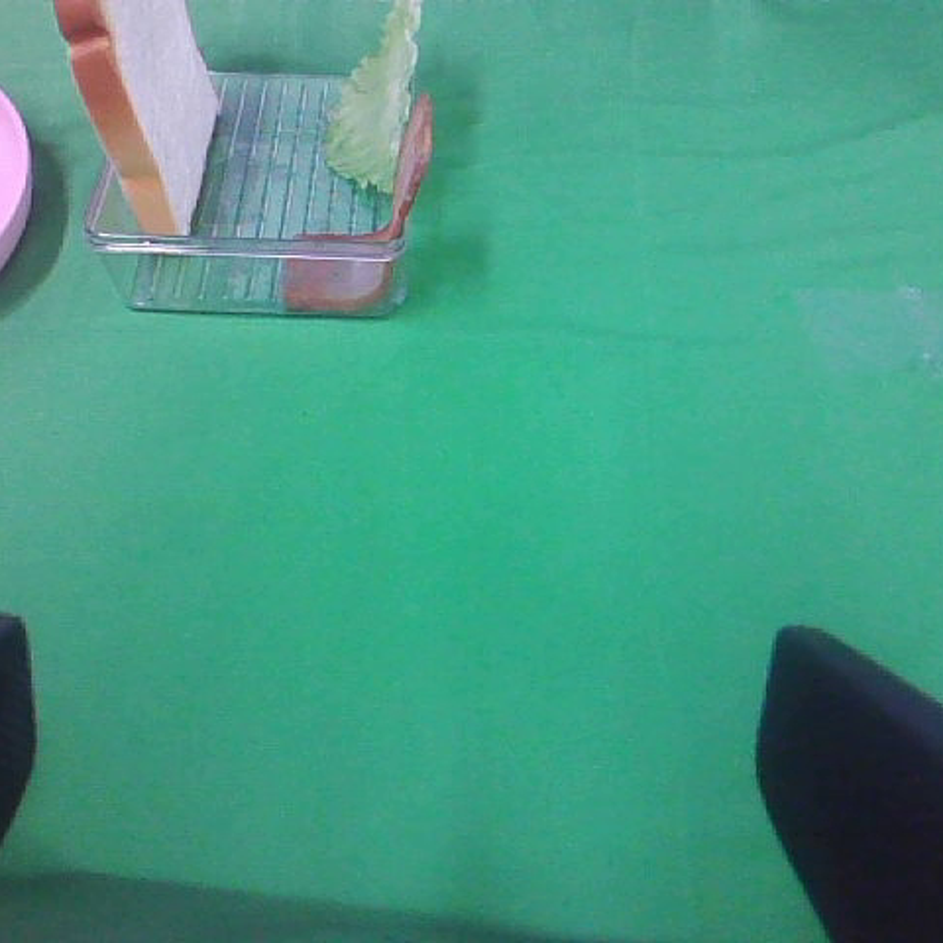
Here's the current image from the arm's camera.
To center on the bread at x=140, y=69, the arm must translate left.
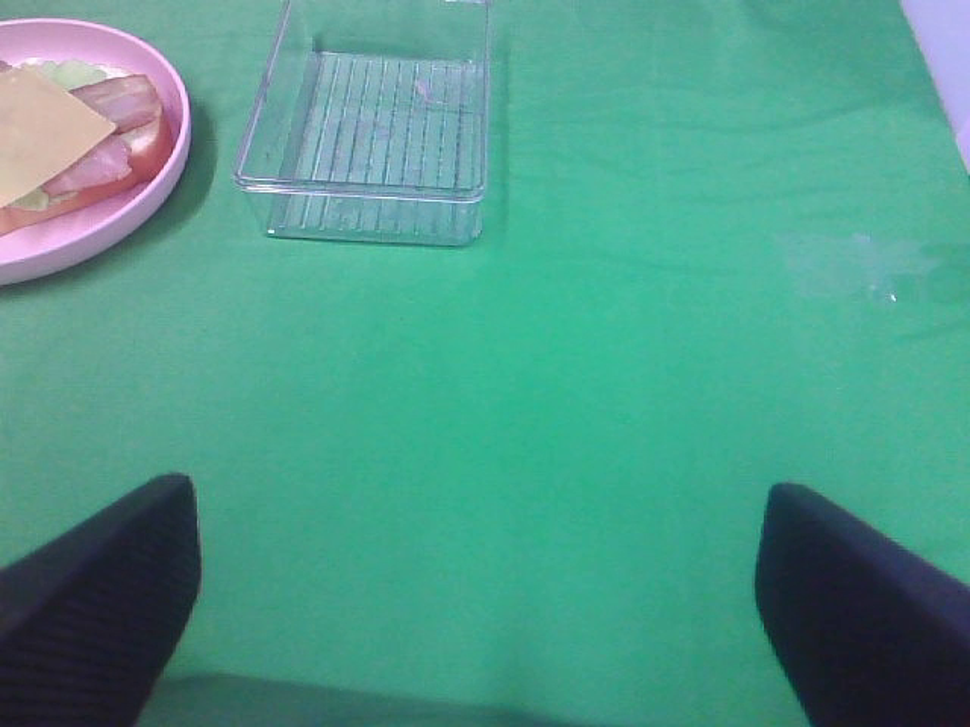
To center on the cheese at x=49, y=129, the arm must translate left.
